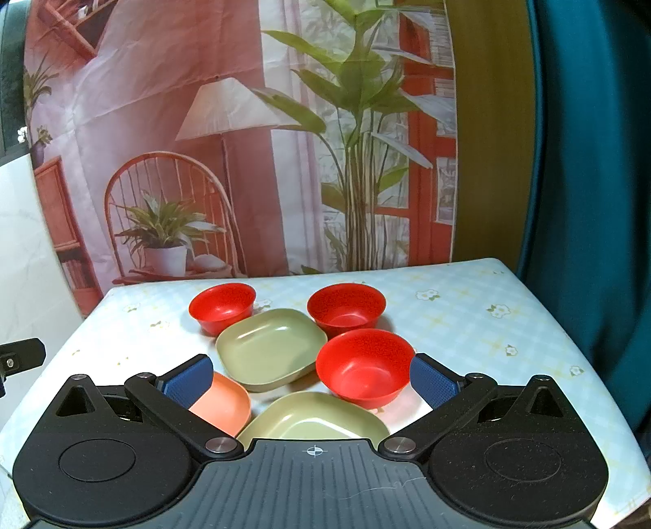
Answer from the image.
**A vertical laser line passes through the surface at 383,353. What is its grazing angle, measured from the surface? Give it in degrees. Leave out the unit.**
23

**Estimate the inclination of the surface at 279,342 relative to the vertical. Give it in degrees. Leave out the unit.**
86

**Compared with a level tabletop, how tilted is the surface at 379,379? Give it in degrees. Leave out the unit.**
8

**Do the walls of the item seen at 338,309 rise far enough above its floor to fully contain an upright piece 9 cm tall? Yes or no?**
No

